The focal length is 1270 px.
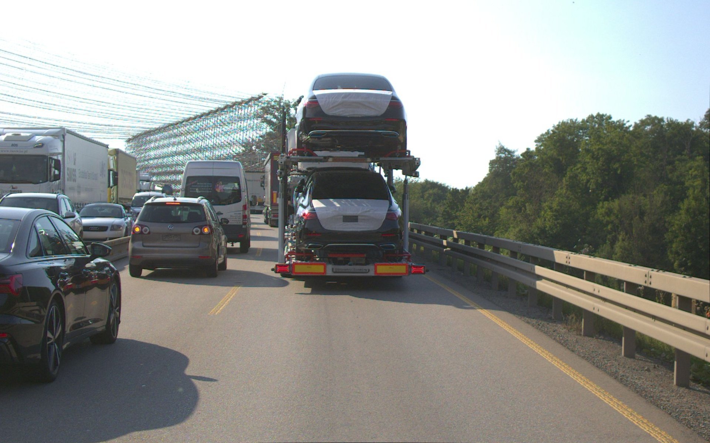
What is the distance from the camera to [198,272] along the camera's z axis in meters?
26.2

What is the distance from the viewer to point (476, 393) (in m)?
10.1

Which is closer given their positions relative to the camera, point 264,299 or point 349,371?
point 349,371

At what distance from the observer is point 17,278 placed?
9383 mm

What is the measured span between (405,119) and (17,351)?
1190 centimetres

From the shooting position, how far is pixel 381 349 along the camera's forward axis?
43.1 ft

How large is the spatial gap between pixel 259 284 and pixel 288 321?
6.68 meters

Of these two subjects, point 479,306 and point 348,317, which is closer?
point 348,317

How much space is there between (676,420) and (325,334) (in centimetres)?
609

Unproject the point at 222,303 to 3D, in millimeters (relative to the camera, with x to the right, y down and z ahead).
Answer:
(-1908, 1259, 18506)

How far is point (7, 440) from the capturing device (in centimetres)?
809

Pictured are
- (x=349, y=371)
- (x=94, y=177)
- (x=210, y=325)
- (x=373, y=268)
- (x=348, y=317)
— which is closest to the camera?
(x=349, y=371)

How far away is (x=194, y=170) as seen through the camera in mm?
35279

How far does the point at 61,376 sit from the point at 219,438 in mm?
2964

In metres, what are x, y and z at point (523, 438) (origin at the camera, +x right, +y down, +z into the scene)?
(1.12, 1.44, 8.27)

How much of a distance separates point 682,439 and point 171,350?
6.08m

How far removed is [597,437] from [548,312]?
964 centimetres

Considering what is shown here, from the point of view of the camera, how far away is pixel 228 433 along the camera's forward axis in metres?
8.34

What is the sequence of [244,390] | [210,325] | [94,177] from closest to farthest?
1. [244,390]
2. [210,325]
3. [94,177]

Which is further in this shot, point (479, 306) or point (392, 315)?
point (479, 306)

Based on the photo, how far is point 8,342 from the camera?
9.36 metres

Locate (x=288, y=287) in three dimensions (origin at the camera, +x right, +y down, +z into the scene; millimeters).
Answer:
(-1094, 1189, 21609)

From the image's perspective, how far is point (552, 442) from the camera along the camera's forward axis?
26.9 ft
